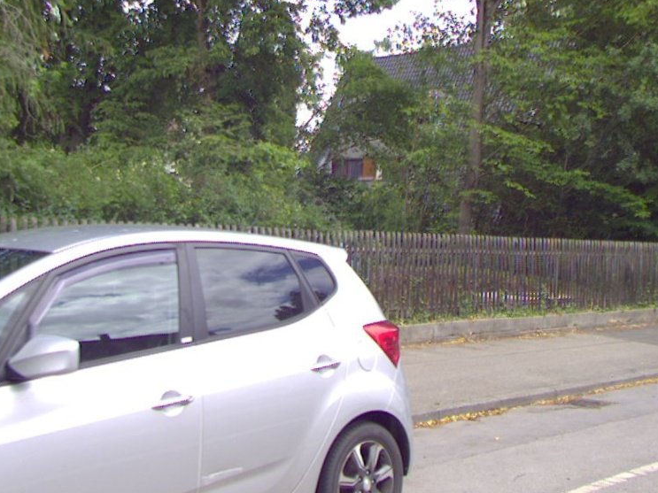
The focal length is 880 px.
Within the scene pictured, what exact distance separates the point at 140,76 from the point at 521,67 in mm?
17437

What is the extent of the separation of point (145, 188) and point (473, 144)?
12491mm

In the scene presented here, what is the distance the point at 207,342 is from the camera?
3899mm

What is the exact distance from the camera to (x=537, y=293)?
46.4 ft

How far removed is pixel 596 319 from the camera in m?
15.1

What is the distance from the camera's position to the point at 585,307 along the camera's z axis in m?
15.0

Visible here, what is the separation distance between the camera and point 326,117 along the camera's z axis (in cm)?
2633

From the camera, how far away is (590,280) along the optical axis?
50.2 ft

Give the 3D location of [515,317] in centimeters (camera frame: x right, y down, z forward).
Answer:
(274, 101, 1346)

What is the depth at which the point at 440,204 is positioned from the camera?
24088 mm

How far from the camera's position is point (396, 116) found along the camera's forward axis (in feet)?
82.9

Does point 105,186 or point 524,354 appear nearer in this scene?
point 105,186

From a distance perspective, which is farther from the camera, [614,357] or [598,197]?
[598,197]

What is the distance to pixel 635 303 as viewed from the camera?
1643 centimetres

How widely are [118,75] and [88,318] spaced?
29954 mm

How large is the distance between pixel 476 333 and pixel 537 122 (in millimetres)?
12324

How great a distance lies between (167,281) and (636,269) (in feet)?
45.6

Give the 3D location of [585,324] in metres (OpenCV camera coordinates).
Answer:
(4.12, 1.23, 14.76)

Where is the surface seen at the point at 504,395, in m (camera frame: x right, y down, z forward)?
(1.67, 1.39, 8.75)

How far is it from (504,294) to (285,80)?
19.3 m

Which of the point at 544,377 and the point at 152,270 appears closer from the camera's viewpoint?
the point at 152,270

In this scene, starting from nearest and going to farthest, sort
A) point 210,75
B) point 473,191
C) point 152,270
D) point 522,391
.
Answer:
point 152,270 < point 522,391 < point 473,191 < point 210,75

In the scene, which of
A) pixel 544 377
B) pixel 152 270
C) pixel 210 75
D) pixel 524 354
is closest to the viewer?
pixel 152 270
